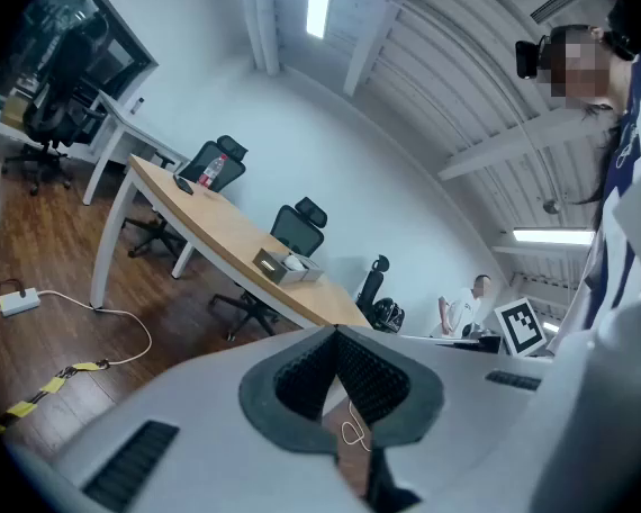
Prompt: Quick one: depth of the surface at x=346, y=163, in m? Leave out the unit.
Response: 1.927

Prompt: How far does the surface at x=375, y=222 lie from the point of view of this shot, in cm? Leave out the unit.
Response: 207.6

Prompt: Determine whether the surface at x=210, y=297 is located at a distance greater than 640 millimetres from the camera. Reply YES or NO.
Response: YES

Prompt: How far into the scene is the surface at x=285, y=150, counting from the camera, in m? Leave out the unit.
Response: 1.853

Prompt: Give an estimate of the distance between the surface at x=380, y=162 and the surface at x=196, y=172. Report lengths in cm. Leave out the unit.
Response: 212.8

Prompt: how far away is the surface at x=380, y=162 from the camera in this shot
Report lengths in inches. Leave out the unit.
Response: 76.4

